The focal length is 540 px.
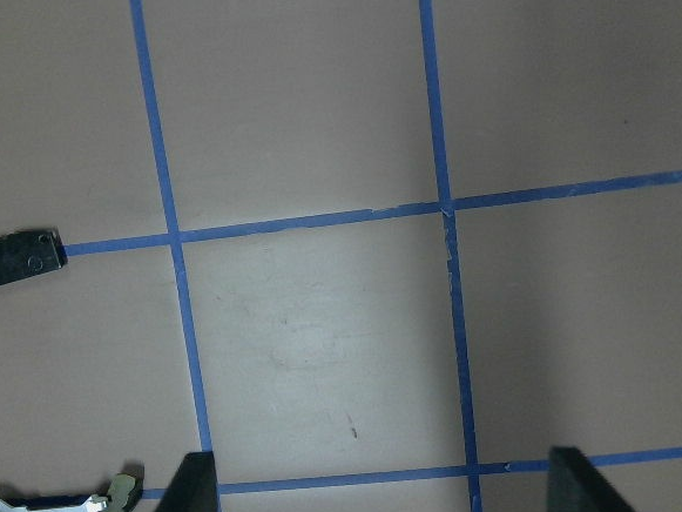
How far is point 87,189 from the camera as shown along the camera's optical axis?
484mm

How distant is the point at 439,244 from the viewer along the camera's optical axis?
47.0 cm

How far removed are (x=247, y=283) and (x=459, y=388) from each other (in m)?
0.21

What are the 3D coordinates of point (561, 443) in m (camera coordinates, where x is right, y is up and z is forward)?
(0.196, -0.167, 0.483)

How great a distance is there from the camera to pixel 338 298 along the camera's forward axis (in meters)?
0.48

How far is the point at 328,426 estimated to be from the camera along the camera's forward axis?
0.49 m

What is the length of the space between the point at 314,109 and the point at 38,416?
1.267 ft

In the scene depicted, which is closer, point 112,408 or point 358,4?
point 358,4

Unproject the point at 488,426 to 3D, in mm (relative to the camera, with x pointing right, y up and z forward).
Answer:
(132, -153, 486)

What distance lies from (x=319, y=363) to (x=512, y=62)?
0.30 meters

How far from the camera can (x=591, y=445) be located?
48.2 centimetres

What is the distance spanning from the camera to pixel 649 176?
0.45 meters

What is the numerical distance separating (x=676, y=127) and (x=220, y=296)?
1.345 feet

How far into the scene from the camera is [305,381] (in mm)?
492

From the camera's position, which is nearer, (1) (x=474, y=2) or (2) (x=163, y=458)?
(1) (x=474, y=2)

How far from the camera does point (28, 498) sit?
52.3 cm

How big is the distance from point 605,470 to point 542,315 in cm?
15.3

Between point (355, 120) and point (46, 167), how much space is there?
278 millimetres

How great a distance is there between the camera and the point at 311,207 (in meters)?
0.47

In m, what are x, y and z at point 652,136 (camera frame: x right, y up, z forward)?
(0.255, 0.098, 0.449)
